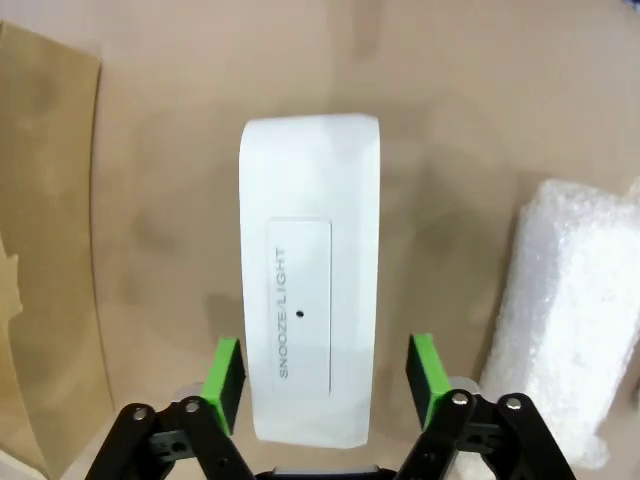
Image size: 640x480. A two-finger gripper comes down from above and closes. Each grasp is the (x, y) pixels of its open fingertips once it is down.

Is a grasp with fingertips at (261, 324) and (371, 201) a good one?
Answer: No

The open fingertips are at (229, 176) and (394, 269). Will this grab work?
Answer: Yes

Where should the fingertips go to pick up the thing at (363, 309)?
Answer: [[233, 281], [393, 284]]

